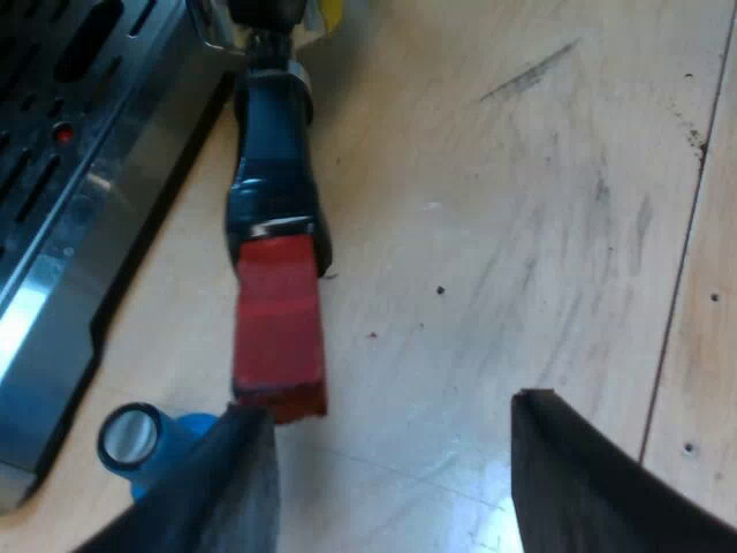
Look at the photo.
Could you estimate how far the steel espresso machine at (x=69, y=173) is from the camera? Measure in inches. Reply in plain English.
The steel espresso machine at (x=69, y=173) is at a depth of 12.3 inches.
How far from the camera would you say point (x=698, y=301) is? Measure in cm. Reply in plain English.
The z-distance from the camera to point (x=698, y=301) is 31.5 centimeters.
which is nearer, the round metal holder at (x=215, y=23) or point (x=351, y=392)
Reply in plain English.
From the camera's viewpoint, the closer of the round metal holder at (x=215, y=23) and point (x=351, y=392) is the round metal holder at (x=215, y=23).
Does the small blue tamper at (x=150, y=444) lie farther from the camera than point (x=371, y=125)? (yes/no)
No
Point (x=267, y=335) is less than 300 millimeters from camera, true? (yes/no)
Yes
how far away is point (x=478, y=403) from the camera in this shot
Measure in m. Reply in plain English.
Point (x=478, y=403) has a depth from the camera of 0.305 meters.
